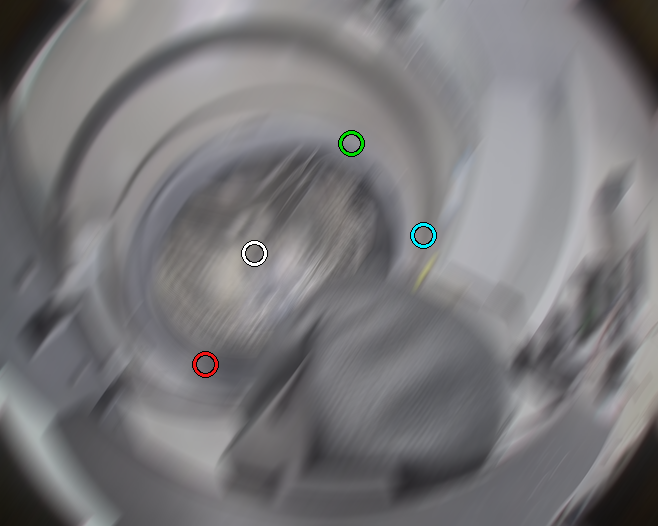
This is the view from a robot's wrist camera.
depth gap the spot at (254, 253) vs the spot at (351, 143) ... 11.6 in.
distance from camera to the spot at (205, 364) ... 6.6 in.
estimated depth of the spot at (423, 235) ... 11.0 in.
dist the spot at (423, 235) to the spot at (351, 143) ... 8.2 in.
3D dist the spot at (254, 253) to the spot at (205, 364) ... 12.0 in.
